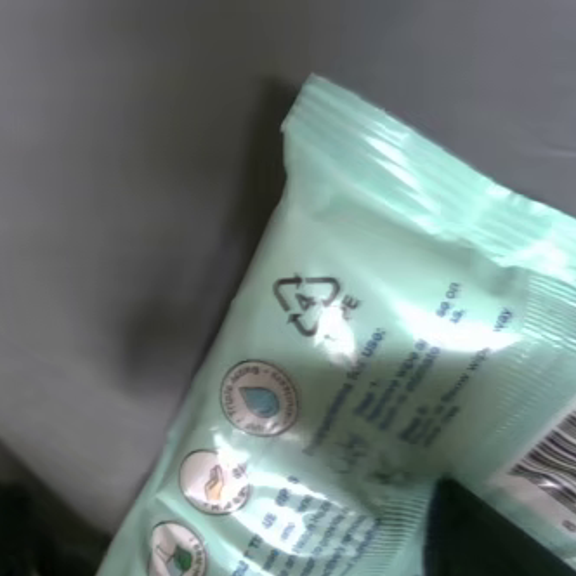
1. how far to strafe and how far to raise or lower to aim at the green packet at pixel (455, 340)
Shift it 4.0cm to the right and 2.6cm up.
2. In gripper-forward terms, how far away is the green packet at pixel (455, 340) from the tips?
It's 1.2cm.
